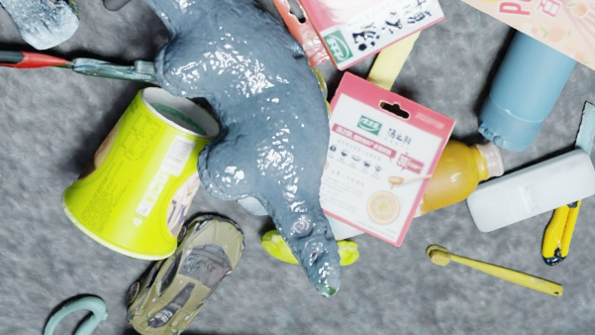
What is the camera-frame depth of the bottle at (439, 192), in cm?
89.4
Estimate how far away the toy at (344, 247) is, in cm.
92.7
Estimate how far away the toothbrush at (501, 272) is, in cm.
103.1
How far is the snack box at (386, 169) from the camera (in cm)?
83.8
